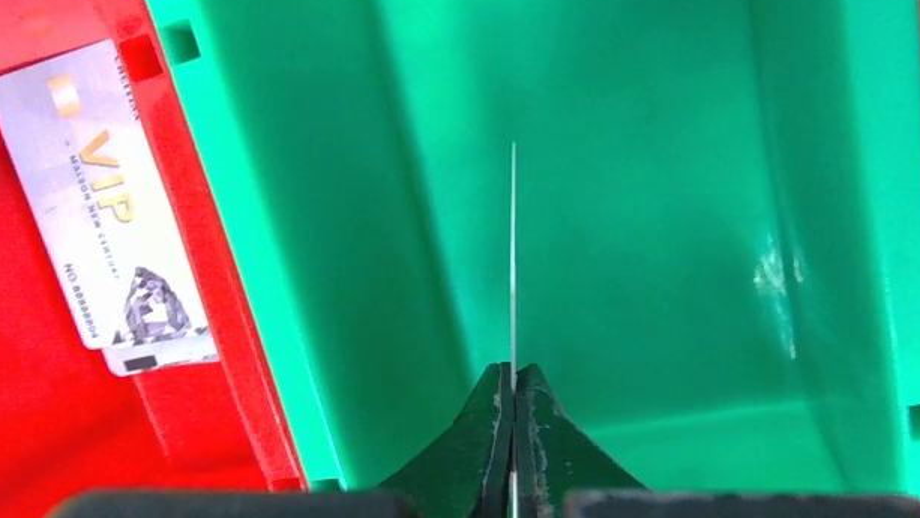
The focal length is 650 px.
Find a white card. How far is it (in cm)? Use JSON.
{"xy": [65, 108], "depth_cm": 18.7}
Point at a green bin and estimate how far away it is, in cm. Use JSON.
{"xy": [688, 60], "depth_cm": 16.7}
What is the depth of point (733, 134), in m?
0.170
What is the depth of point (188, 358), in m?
0.209
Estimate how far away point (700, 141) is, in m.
0.172
